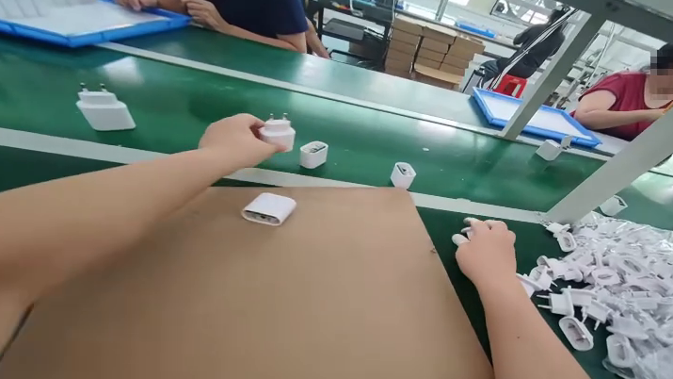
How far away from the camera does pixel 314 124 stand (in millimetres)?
744

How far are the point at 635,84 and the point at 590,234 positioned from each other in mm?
1104

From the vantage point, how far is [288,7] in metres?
1.156

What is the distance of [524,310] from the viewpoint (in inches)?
10.24

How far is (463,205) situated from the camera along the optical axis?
0.494m

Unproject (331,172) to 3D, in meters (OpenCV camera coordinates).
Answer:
(-0.005, -0.039, 0.565)

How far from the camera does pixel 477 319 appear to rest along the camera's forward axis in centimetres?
30.7

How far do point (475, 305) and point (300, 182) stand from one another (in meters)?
0.340

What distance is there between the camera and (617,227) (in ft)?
1.385

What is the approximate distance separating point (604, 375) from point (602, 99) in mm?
1385

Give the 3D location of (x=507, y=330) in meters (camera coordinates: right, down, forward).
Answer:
(0.168, 0.190, 0.254)

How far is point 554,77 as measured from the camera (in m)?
0.645

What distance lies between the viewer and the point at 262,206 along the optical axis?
420 mm

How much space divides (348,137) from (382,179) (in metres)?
0.193

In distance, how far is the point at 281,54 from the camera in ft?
3.771

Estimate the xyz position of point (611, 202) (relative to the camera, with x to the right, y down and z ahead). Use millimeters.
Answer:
(615, 36, 522)

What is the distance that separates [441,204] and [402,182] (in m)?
0.087
